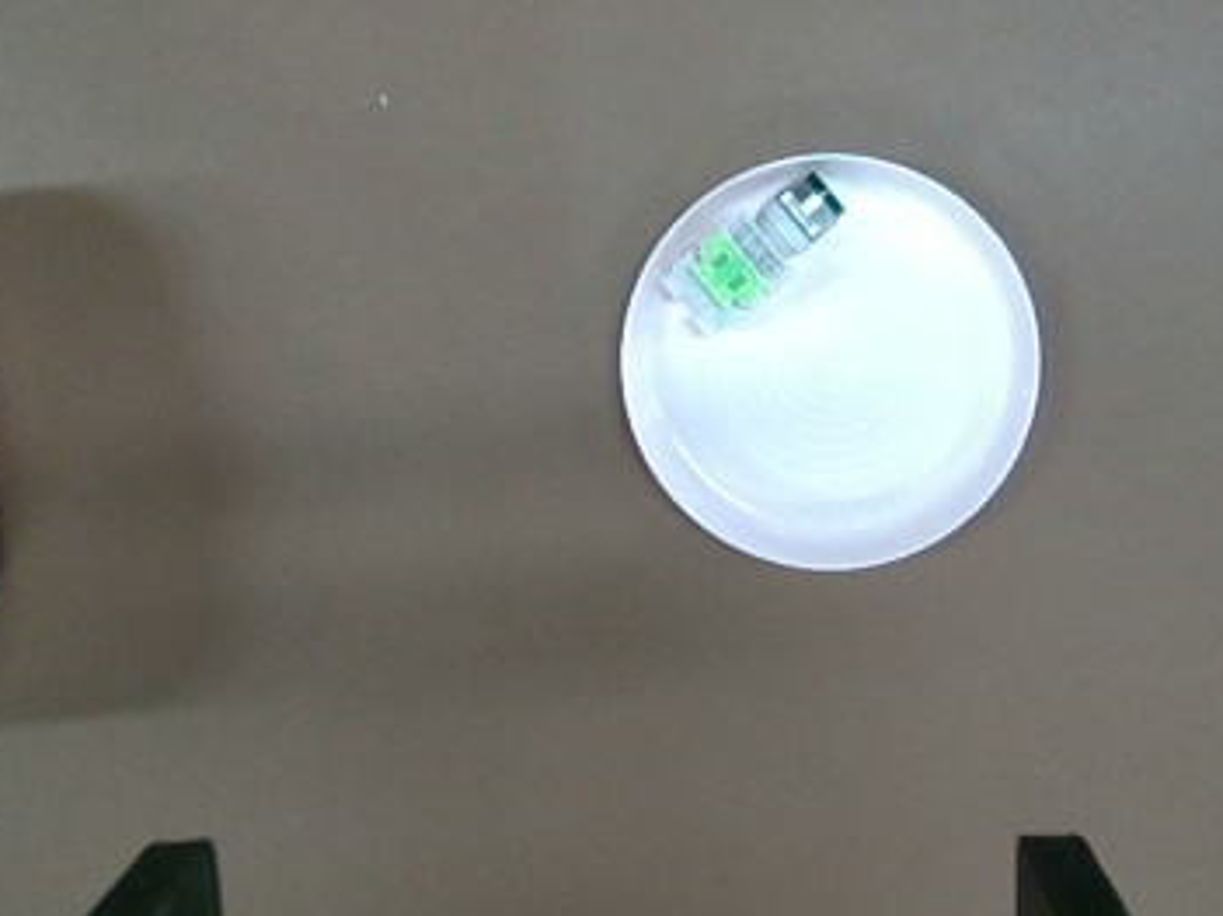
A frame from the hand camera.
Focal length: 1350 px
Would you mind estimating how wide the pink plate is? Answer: Around 186 mm
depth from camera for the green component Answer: Around 584 mm
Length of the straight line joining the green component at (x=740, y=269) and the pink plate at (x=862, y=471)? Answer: Around 110 mm
